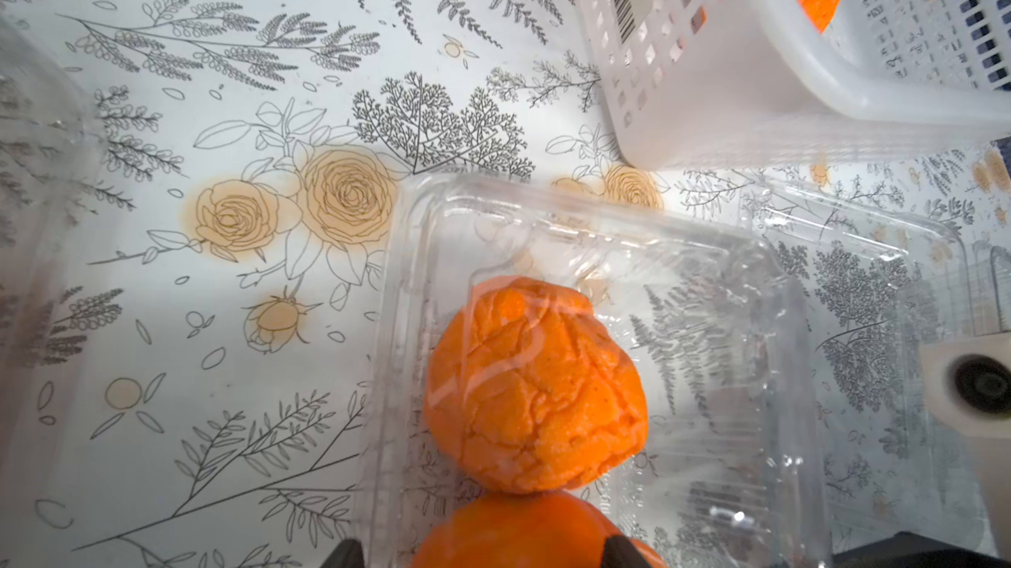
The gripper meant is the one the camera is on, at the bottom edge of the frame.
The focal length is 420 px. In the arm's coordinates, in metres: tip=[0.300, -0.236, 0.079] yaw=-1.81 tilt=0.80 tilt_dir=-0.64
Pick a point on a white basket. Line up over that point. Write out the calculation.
White basket: pixel (745, 80)
Going straight down, the gripper lands at: (413, 511)
Error right in the image ≈ 0.086 m
Error up in the image ≈ 0.130 m
Image right, in the arm's axes = (cos(yaw), sin(yaw)) = (cos(-1.81), sin(-1.81)) = (-0.237, -0.972)
Image up, in the arm's axes = (-sin(yaw), cos(yaw)) = (0.972, -0.237)
Move = error right × image right + error up × image up = 0.086 × (-0.237, -0.972) + 0.130 × (0.972, -0.237) = (0.106, -0.114) m
Target = tip + move = (0.300, -0.236) + (0.106, -0.114) = (0.406, -0.350) m
Length of the move = √(0.106² + (-0.114)²) = 0.156 m
Already lined up (within 0.02 m)? 0.156 ≥ 0.02, so no
